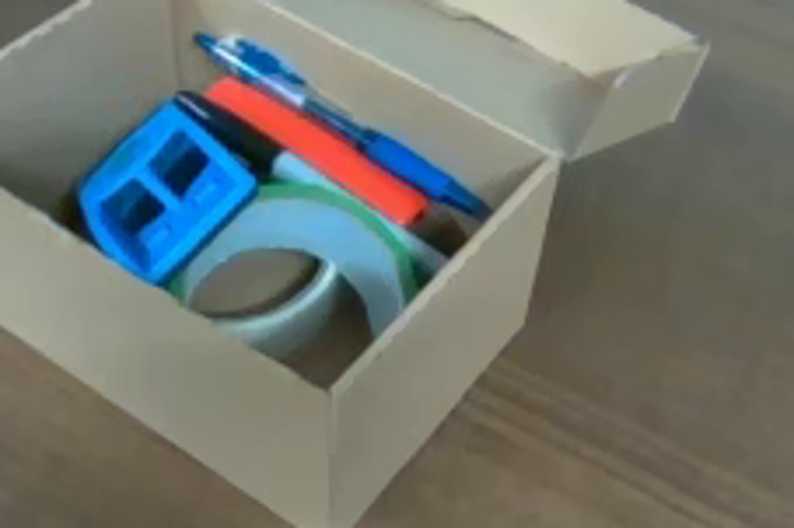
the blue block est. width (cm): 5.6
